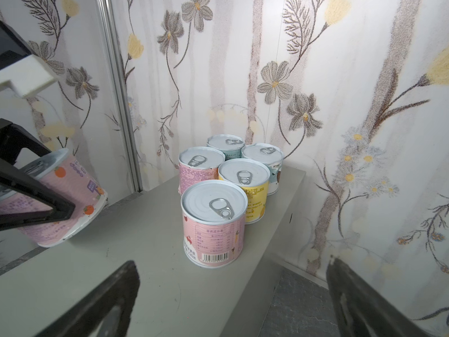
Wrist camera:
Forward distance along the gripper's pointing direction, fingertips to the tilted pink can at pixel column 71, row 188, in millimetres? around 97mm
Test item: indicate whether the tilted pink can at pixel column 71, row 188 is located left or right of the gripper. left
